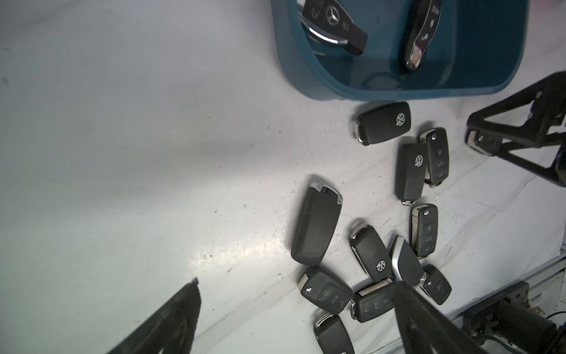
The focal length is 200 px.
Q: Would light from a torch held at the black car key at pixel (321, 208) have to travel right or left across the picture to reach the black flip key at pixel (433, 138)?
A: right
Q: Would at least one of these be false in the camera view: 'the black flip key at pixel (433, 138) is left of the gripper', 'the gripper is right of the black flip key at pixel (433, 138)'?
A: yes
